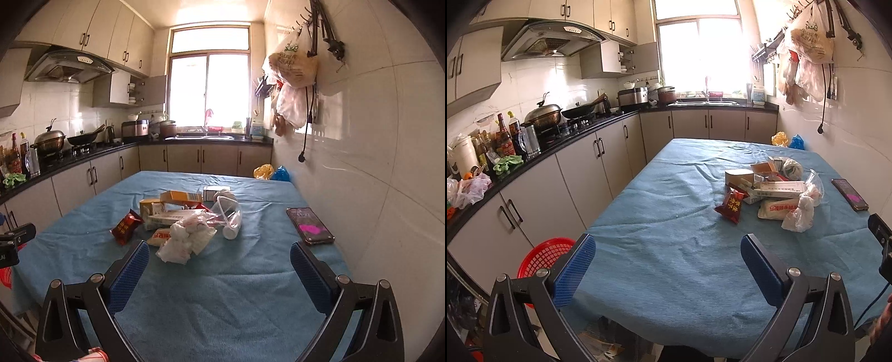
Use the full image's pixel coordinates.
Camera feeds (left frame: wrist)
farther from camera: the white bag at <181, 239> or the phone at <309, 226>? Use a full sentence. Of the white bag at <181, 239> and the phone at <309, 226>, the one with the larger depth is the phone.
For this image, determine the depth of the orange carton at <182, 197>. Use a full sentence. In this image, the depth of the orange carton at <182, 197> is roughly 38.5 cm.
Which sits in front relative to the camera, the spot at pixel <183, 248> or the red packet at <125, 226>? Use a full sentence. In the comparison between the spot at pixel <183, 248> and the red packet at <125, 226>, the closer to the camera is the spot at pixel <183, 248>.
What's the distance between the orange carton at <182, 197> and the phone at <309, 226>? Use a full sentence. Between the orange carton at <182, 197> and the phone at <309, 226>, the distance is 31.4 cm.
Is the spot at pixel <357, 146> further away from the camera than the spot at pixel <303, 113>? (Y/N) N
